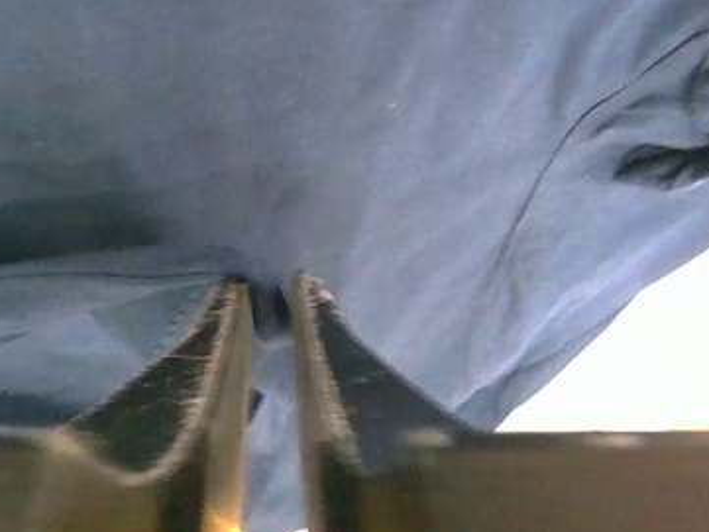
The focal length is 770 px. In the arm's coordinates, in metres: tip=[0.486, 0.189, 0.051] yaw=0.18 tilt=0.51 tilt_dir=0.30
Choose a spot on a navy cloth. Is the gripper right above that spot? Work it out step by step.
Navy cloth: pixel (61, 20)
Going straight down, the gripper lands at: (200, 191)
Gap right in the picture ≈ -0.020 m
Gap up in the picture ≈ 0.050 m
Picture right, in the arm's axes = (cos(yaw), sin(yaw)) = (cos(0.18), sin(0.18)) = (0.984, 0.179)
Picture up, in the arm's axes = (-sin(yaw), cos(yaw)) = (-0.179, 0.984)
Move = gap right * picture right + gap up * picture up = -0.020 * (0.984, 0.179) + 0.050 * (-0.179, 0.984) = (-0.029, 0.046) m
Target = tip + move = (0.486, 0.189) + (-0.029, 0.046) = (0.457, 0.235) m
Distance to move = sqrt((-0.029)^2 + 0.046^2) = 0.054 m
Lined up (within 0.02 m)? 0.054 >= 0.02, so no
